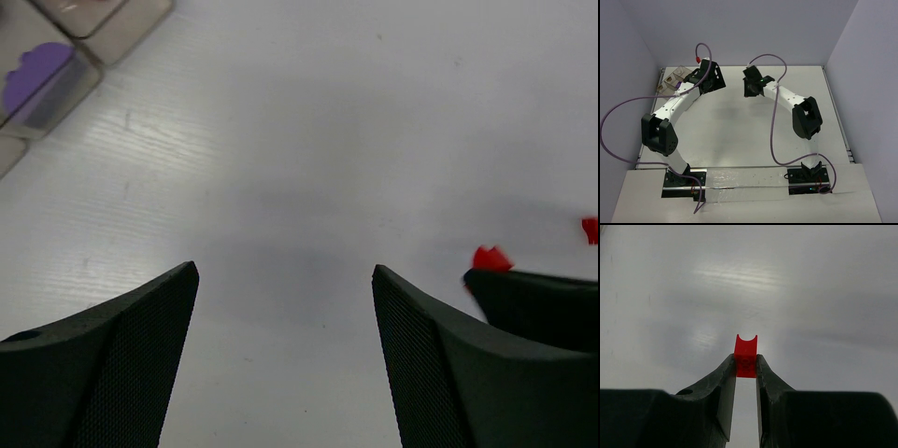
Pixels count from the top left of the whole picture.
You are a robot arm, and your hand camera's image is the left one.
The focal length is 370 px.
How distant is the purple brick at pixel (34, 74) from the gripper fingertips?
Roughly 219 millimetres.

